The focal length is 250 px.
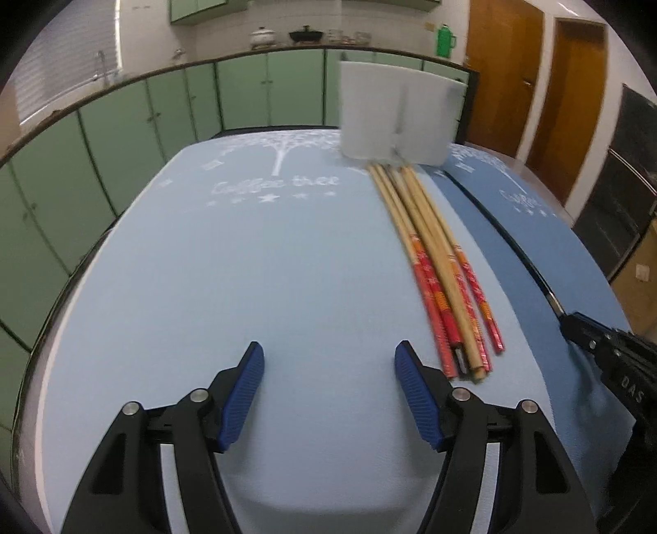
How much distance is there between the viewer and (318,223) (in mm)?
196

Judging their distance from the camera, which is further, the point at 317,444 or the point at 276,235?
the point at 276,235

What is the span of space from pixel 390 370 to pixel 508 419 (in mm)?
68

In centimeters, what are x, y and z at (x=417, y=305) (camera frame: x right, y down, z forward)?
(5.5, 1.6, 14.8)

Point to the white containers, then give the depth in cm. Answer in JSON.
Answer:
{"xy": [393, 119], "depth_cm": 24.6}

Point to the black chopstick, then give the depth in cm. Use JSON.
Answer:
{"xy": [509, 242], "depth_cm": 19.4}

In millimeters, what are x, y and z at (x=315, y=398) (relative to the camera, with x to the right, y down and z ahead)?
(-6, 57, 111)

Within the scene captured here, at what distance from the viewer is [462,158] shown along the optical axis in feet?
1.05

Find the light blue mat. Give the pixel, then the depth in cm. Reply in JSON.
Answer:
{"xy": [246, 267], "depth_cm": 16.4}

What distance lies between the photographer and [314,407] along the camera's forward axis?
0.11m

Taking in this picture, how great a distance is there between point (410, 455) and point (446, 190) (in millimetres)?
254

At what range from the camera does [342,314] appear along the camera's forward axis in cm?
14.3

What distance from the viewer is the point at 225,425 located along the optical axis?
6.4 cm

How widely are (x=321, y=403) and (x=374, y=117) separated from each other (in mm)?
282

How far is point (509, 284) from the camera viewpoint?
0.16 metres

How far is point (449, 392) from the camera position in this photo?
7.4 cm

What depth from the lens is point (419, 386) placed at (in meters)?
0.09

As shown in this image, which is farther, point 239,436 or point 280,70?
point 280,70

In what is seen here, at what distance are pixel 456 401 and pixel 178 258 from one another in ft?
0.64
